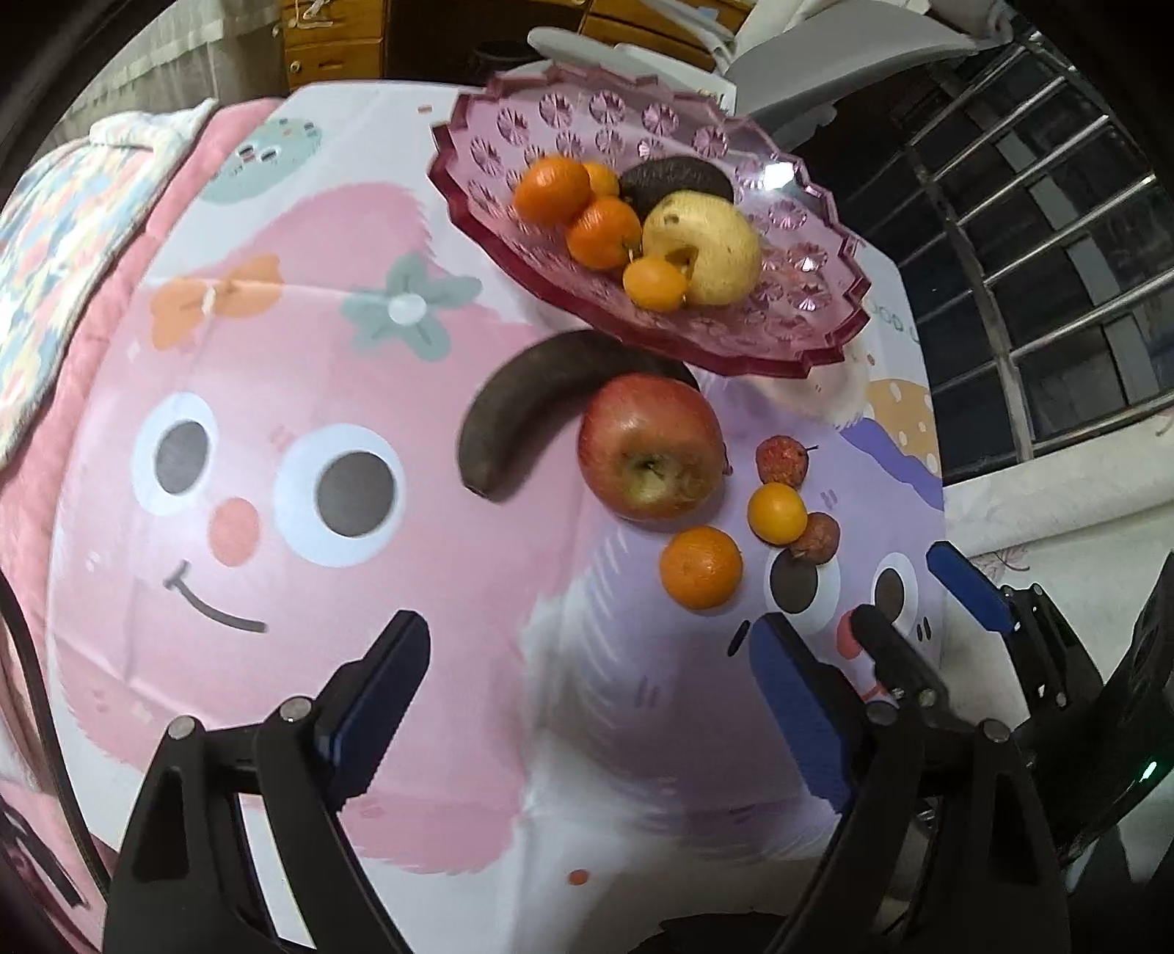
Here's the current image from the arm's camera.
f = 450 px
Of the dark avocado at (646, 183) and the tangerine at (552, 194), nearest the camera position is the tangerine.
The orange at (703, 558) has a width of 1.5 inches.
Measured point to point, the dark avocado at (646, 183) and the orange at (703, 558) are 8.9 inches apart.
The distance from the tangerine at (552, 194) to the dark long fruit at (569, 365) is 3.8 inches.
